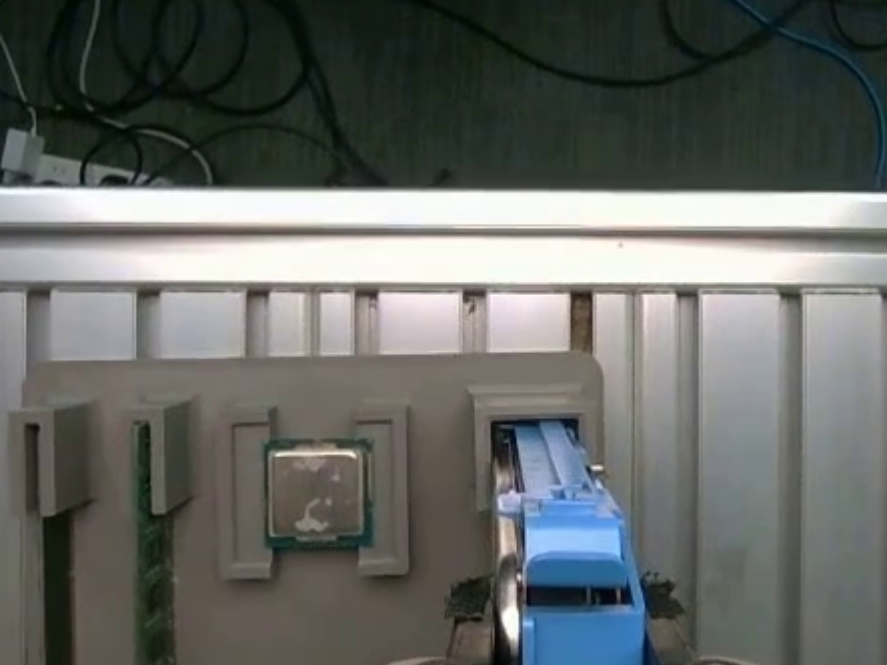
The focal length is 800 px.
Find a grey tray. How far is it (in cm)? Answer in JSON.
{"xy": [419, 397], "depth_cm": 28.5}
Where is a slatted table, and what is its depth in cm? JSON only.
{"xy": [877, 419], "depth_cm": 30.1}
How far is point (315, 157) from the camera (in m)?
1.11
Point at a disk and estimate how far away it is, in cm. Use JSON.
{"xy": [575, 547], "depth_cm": 13.5}
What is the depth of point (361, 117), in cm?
111.3
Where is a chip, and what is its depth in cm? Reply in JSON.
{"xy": [319, 491], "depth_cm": 27.0}
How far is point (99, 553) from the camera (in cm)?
27.8
